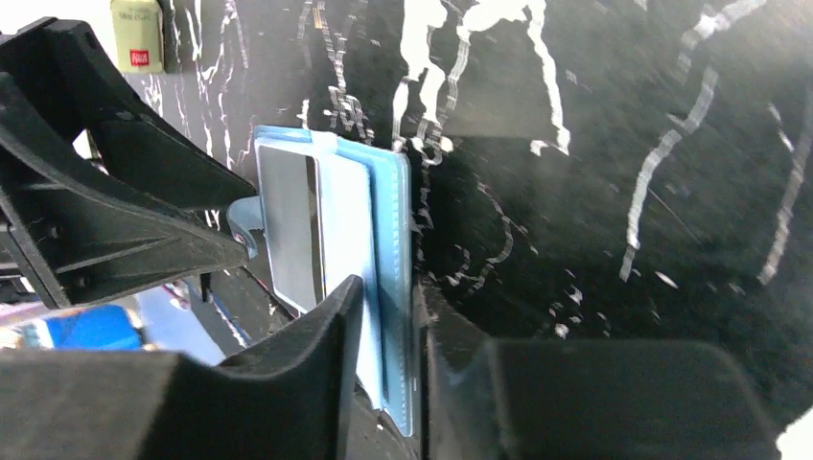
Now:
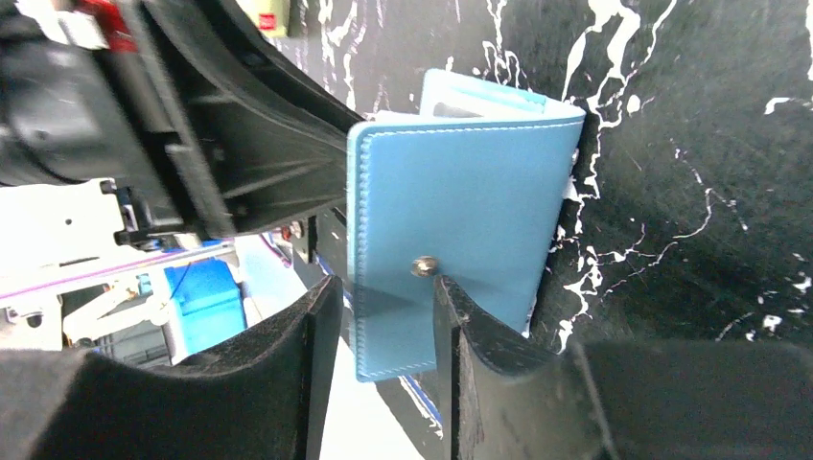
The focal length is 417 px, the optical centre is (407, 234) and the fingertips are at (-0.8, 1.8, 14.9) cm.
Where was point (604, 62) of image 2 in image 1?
[421, 108]
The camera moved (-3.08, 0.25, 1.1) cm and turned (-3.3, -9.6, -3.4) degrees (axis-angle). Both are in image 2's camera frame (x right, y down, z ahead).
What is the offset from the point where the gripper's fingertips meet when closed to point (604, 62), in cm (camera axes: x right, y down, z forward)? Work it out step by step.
In image 1: (421, 108)
Lens distortion: small
Without the rotation = (421, 108) rotated by (3.3, 9.6, 3.4) degrees = (502, 81)
Disparity in x = 502 − 604 = -102 px
Pixels from centre = 502 − 407 = 95 px
Depth = (focal length × move right − pixels from centre × move ahead) / disparity = (417 × (-3.08) − 95 × 1.1) / (-102) = (-1284.36 − 104.5) / (-102) = -1388.86 / (-102) = 13.6 cm
Right of the camera = (x − centre x) × depth / focal length = (604 − 407) × 13.6 / 417 = 6.4 cm
Down from the camera = (y − centre y) × depth / focal length = (62 − 234) × 13.6 / 417 = -5.6 cm
From the fingertips = (right, down, depth) − fingertips = (6.4, -5.6, 13.6) − (-0.8, 1.8, 14.9) = (7.2, -7.4, -1.3) cm
Is that point where the fingertips would close? no
